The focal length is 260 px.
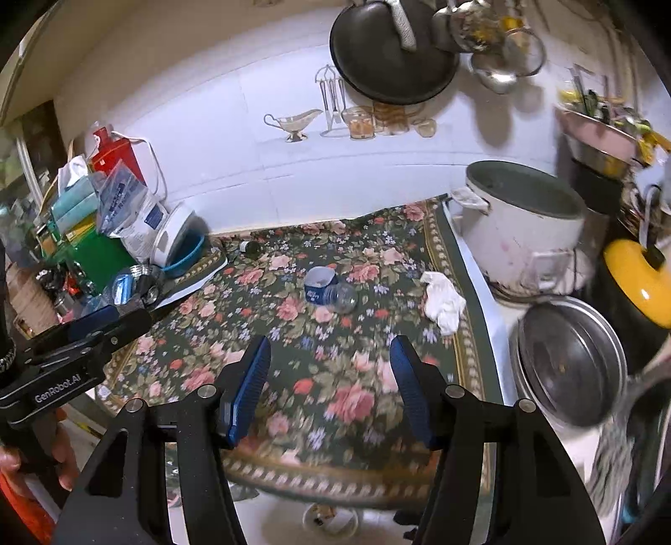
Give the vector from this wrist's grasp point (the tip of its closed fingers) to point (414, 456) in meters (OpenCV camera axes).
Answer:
(0.103, 0.179, 0.113)

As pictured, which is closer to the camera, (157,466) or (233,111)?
(157,466)

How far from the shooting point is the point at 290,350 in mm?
399

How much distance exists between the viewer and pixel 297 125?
18.76 inches

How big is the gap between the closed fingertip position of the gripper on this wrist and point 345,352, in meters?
0.263

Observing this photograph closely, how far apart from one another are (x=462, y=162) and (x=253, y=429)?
0.627m

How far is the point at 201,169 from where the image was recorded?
568mm

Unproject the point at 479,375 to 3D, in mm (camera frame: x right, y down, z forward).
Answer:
(216, 139, 301)

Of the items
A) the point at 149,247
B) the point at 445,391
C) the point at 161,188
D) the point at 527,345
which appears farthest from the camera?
the point at 161,188

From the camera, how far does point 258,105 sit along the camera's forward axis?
0.451 m

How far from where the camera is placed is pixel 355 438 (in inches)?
10.87

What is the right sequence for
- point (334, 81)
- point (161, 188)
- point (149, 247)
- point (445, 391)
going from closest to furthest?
point (445, 391)
point (334, 81)
point (149, 247)
point (161, 188)

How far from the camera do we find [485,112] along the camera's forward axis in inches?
14.85

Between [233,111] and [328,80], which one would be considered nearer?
[328,80]

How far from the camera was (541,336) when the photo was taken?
261 mm

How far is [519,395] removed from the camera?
0.752 feet

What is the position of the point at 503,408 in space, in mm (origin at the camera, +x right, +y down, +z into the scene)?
(60, 45, 65)

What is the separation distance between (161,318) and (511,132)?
0.892 metres

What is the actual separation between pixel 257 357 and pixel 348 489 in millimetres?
259

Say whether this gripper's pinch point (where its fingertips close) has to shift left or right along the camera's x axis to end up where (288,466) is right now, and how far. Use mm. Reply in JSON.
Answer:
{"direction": "left", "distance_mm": 51}

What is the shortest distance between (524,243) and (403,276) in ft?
0.790

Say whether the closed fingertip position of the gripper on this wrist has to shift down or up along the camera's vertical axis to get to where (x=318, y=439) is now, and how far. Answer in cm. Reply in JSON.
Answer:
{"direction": "down", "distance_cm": 17.2}

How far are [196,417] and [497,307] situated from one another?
422 mm

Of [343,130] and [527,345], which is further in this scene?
[343,130]

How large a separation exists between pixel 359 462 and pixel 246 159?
624mm

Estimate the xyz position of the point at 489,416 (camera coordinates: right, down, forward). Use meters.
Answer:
(0.053, 0.046, 0.063)

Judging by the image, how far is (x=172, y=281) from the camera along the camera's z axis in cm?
57.9
